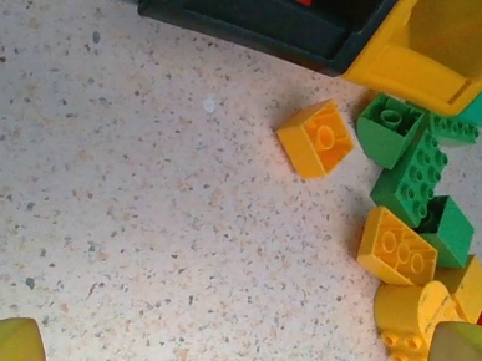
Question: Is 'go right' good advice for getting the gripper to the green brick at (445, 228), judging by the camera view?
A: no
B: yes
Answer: B

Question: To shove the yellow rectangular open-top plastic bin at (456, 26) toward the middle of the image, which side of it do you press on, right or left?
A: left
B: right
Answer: B

